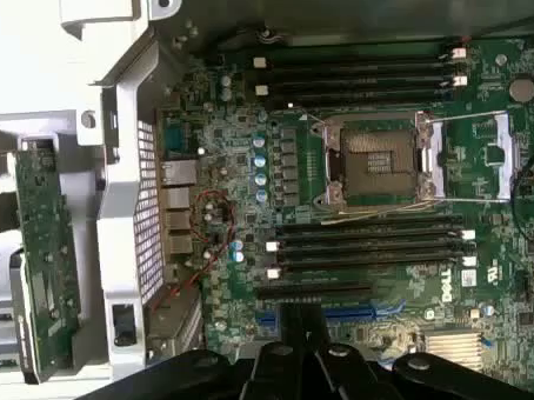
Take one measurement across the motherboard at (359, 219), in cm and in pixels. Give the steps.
Physical size ≈ 23.7 cm
Endpoints: (355, 44), (363, 347)
Size in pixels = √((363 − 355)² + (347 − 44)²) = 303 px
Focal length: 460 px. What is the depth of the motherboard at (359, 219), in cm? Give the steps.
Distance = focal length × physical size ÷ size in pixels = 460 × 23.7 ÷ 303 = 36.0 cm
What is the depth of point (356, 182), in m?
0.36
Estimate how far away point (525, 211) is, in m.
0.36
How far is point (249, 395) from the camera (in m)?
0.09
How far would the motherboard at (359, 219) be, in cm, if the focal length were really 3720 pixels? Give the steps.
Distance = focal length × physical size ÷ size in pixels = 3720 × 23.7 ÷ 303 = 291.0 cm
